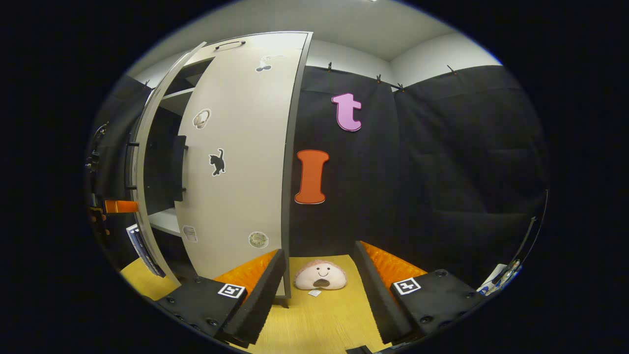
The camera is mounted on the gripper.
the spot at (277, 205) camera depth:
11.9 inches.
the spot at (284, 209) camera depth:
12.1 inches.
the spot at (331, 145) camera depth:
34.8 inches.
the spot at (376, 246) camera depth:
37.2 inches.
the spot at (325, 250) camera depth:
35.8 inches.
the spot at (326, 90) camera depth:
34.0 inches.
